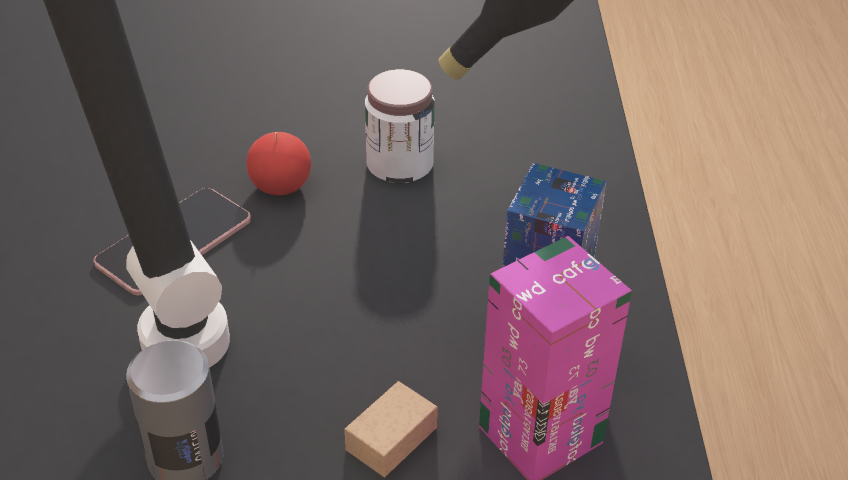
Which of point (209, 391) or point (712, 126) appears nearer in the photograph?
point (209, 391)

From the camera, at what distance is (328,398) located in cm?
106.3

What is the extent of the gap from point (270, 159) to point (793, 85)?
6.728 feet

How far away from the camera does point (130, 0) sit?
5.185 feet

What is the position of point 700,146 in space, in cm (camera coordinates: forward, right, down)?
(273.5, 66.0, -22.3)

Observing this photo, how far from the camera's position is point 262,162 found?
1.234 meters

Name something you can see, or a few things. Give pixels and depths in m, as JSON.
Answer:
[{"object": "box", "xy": [391, 428], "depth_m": 0.998}, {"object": "can", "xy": [176, 411], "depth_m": 0.916}]

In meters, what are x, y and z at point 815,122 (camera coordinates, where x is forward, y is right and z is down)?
(2.812, 0.961, -0.288)

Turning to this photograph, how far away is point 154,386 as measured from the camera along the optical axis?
0.912 m

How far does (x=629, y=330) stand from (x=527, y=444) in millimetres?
215

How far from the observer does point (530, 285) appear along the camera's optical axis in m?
0.899

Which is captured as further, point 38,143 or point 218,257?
point 38,143

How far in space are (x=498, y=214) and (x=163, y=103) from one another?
1.470 ft

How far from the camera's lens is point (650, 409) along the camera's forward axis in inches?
41.65

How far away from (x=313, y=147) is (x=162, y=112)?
0.199 meters

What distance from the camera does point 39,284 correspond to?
116.8 cm

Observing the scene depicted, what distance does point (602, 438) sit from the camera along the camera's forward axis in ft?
3.351

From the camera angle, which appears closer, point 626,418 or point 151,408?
point 151,408
